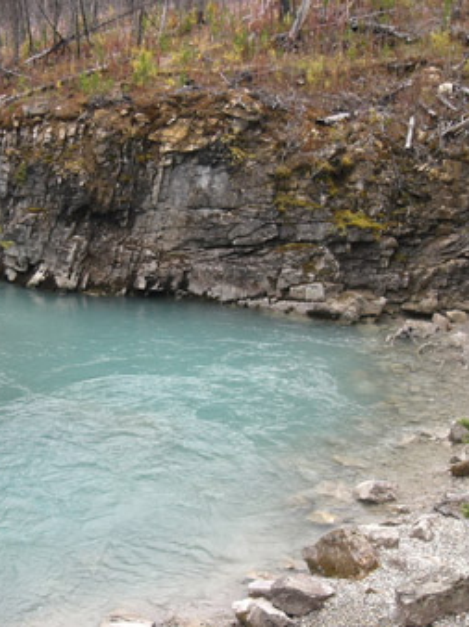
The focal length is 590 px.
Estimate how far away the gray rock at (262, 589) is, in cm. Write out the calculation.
Opposite edges: (247, 587), (272, 587)
Actual span ≈ 34.5 cm
Span in pixels = 272 − 247 = 25 px
Depth = focal length × actual span ÷ span in pixels = 590 × 34.5 ÷ 25 = 814.2 cm
